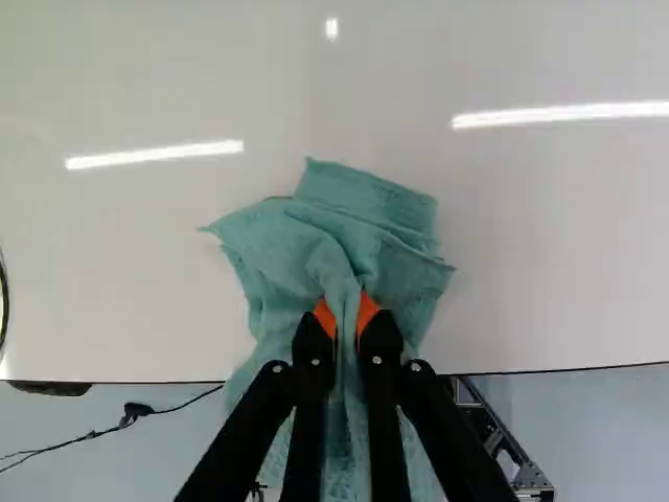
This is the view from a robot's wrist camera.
**If you measured from the camera, would the towel near (361,224) or point (122,72) be closer?**
the towel near (361,224)

**Distance of point (122,72) relative to the towel near (361,224)?**
273 mm

**Now find how far point (324,50) is from point (493,98).**
142 mm

**For this image, determine the depth of point (493,98).**
193 mm

**From the camera, how far is point (515,319)?**
194 mm

**If I'm looking through this camera, how far away is point (226,438)?**
92 mm

